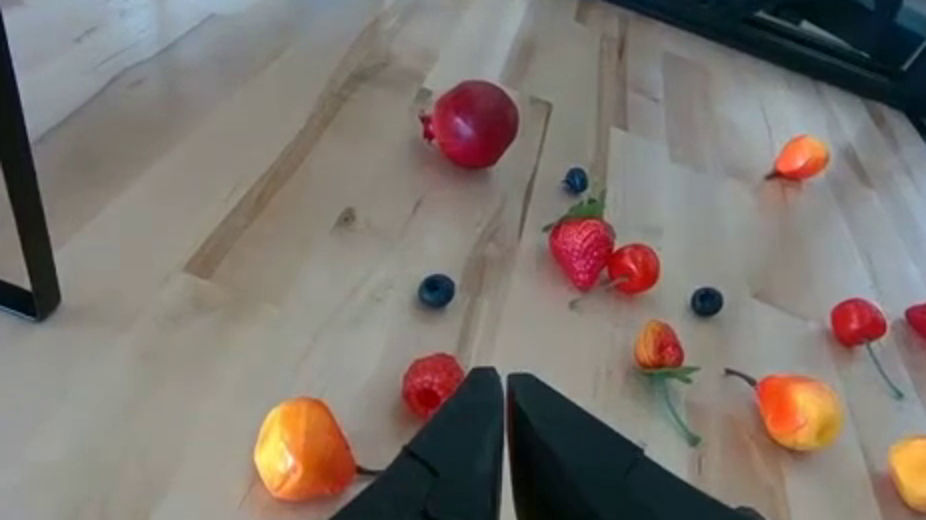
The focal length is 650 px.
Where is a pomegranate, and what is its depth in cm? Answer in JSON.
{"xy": [473, 119], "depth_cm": 35.4}
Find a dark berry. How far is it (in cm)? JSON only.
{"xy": [437, 285], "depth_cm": 29.2}
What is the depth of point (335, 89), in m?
0.398
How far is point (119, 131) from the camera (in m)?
0.320
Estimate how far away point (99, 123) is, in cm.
32.0
